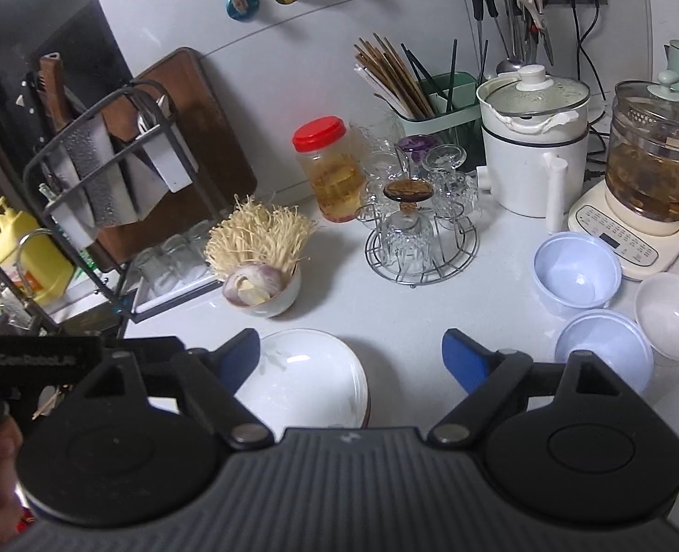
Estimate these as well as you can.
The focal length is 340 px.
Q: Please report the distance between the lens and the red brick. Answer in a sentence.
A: I can't tell, because I don't see any red brick.
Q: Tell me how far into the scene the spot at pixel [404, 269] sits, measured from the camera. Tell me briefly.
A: Approximately 46.7 centimetres.
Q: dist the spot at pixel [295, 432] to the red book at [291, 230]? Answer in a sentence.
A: I can't tell, because I don't see any red book.
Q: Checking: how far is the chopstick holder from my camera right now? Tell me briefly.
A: Maybe 50.1 centimetres.
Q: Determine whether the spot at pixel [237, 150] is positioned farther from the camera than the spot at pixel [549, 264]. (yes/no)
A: Yes.
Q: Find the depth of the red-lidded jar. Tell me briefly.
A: Roughly 54.4 centimetres.
